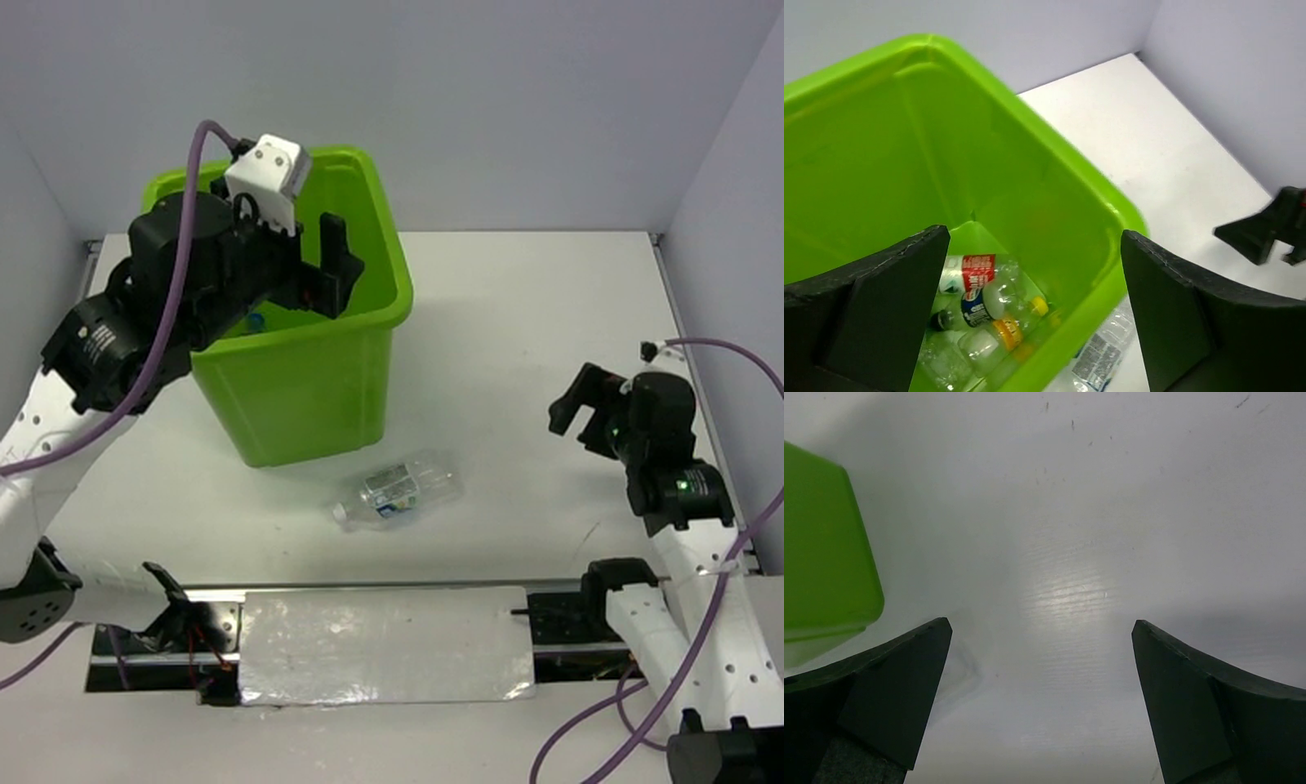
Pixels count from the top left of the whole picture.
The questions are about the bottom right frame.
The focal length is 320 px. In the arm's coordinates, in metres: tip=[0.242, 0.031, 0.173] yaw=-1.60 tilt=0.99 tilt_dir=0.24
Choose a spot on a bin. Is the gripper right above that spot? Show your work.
Bin: pixel (825, 555)
Going straight down, the gripper lands at: (1111, 617)
Error right in the picture: about -0.295 m
Error up in the picture: about 0.062 m
Picture right, in the arm's axes = (cos(yaw), sin(yaw)) = (cos(-1.60), sin(-1.60)) = (-0.029, -1.000)
Picture up, in the arm's axes = (-sin(yaw), cos(yaw)) = (1.000, -0.029)
Move = error right * picture right + error up * picture up = -0.295 * (-0.029, -1.000) + 0.062 * (1.000, -0.029) = (0.071, 0.293) m
Goal = tip + move = (0.242, 0.031) + (0.071, 0.293) = (0.313, 0.324) m
Length of the move = sqrt(0.071^2 + 0.293^2) = 0.301 m
Lined up (within 0.02 m)? 0.301 >= 0.02, so no
